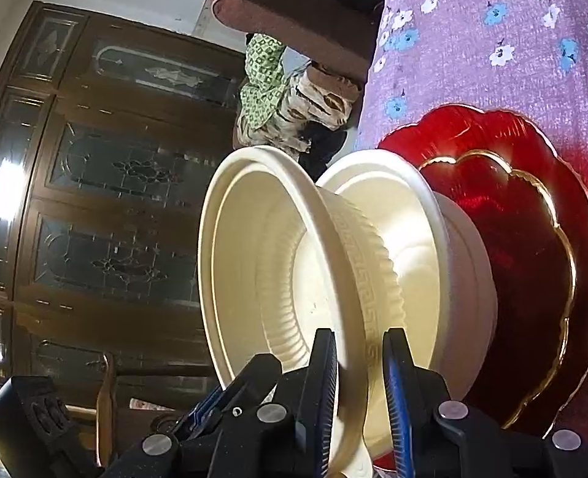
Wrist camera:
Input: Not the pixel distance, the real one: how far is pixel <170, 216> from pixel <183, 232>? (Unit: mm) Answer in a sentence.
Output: Between pixel <170, 216> and pixel <183, 232>, the distance is 173 millimetres.
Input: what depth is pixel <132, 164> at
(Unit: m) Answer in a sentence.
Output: Relative to the camera, pixel <132, 164> sits at a depth of 2.832 metres.
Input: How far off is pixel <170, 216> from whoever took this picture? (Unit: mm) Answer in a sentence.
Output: Pixel <170, 216> has a depth from the camera of 2982 millimetres.
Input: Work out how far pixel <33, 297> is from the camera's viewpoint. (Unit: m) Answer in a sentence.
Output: In camera coordinates, pixel <33, 297> has a depth of 2.496 metres.
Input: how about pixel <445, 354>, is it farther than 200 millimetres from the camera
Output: No.
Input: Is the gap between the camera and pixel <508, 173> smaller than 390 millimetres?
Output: Yes.
